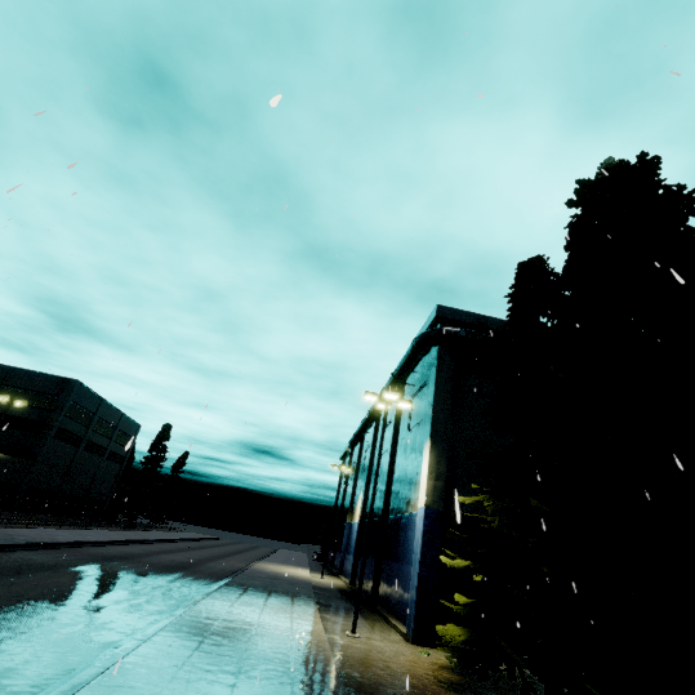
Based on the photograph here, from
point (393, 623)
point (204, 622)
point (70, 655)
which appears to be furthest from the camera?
point (393, 623)

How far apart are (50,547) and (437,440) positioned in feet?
81.6

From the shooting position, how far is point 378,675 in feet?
40.4

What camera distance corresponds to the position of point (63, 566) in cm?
2161

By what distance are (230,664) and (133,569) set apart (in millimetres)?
17836

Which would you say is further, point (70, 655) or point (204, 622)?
point (204, 622)

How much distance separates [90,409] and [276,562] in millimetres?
33429

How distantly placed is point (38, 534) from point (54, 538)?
61.4 inches

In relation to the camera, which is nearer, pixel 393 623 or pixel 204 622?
pixel 204 622

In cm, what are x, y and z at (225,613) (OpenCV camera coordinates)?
(-447, 988, 1613)

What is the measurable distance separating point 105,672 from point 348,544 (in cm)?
3908

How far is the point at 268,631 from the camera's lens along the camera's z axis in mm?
14529

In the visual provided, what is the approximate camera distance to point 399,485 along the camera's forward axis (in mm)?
27517

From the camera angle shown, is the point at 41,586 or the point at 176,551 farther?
the point at 176,551

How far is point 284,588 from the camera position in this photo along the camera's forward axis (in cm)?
2595

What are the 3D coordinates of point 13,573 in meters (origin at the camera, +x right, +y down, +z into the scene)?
(-13.47, 9.17, 18.00)

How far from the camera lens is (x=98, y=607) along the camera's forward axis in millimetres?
14851

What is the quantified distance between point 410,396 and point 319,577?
21.1 meters

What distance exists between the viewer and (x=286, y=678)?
10154mm

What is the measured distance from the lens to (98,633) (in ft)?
39.6

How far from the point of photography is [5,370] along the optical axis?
5262cm

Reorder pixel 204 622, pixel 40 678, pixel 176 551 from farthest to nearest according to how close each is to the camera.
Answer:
pixel 176 551 > pixel 204 622 > pixel 40 678

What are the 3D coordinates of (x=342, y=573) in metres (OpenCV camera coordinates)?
(-0.31, 23.81, 44.83)
